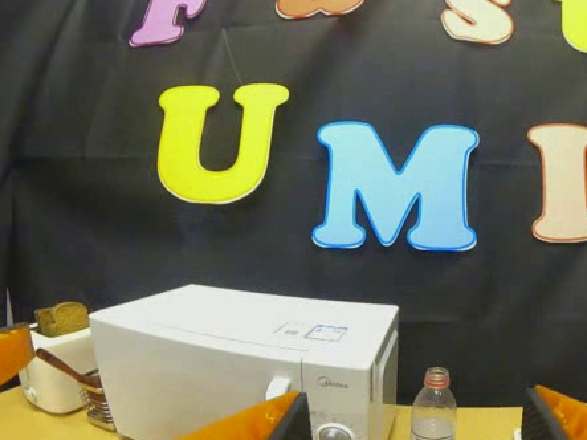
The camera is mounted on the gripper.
Query: If I'm looking through this camera, how far away is pixel (256,370)? Tell me briefly.
Result: Somewhere near 0.474 meters.
Query: Pixel (349,58) or pixel (131,386), which one's closer? Tell me briefly.
Result: Pixel (131,386), I think.
Query: camera to pixel (224,203) distance pls
Tell me briefly.
Result: Approximately 1.000 meters.
Query: What's the camera depth reading for pixel (472,202)? Tell me briefly.
Result: Close to 0.849 meters.
Query: Quick one: depth of pixel (469,249)? Tell me briefly.
Result: 0.842 meters from the camera.
Query: Calculate the distance from pixel (224,203) to pixel (472,202). Tell me briefly.
Result: Around 0.566 meters.
Query: Quick one: depth of pixel (297,290)? Tell me briefly.
Result: 0.944 meters.
